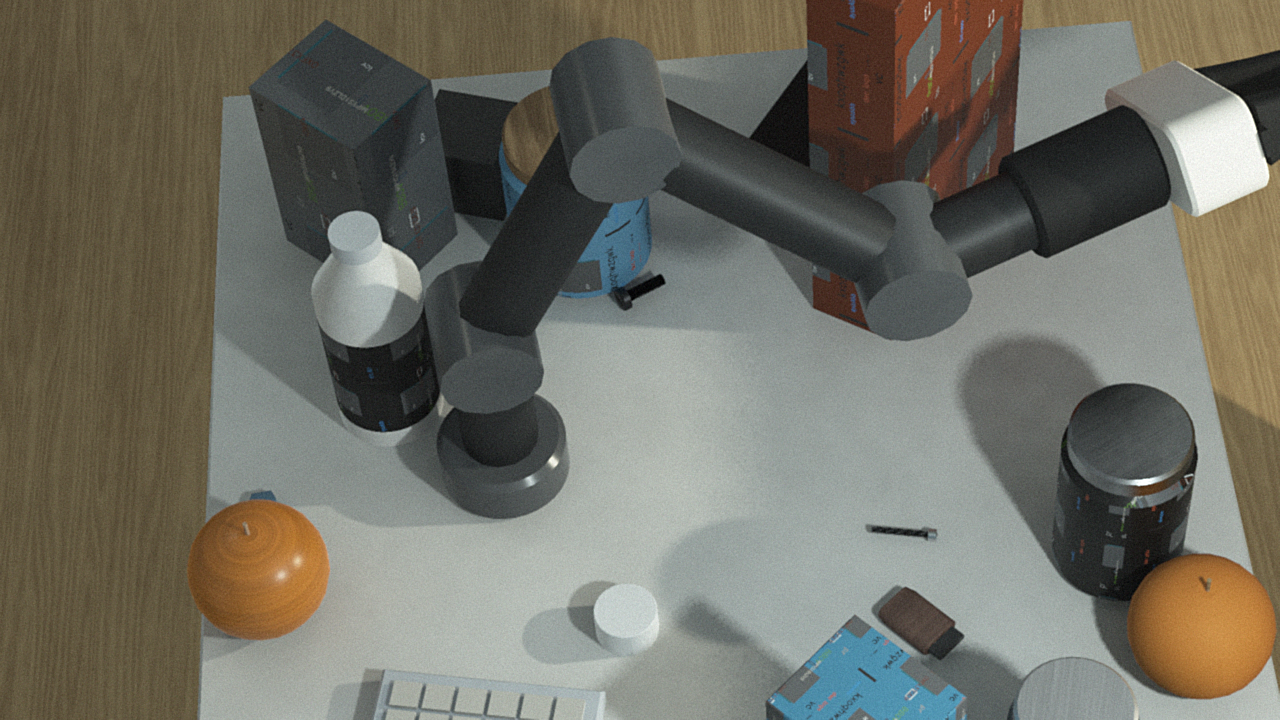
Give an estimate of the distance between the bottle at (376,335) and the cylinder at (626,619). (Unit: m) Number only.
0.22
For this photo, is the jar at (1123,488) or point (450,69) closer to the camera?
jar at (1123,488)
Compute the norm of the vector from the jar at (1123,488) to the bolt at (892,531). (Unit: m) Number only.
0.17
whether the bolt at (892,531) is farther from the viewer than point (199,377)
nope
